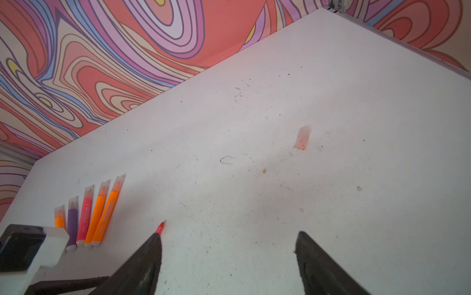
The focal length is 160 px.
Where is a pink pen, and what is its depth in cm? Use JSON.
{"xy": [84, 223], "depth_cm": 35.6}
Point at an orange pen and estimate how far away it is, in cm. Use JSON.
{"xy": [103, 221], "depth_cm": 33.9}
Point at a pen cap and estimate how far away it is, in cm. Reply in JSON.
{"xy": [105, 184], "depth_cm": 40.2}
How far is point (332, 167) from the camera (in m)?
0.242
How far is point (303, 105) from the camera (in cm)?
31.7
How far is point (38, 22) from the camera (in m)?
0.407
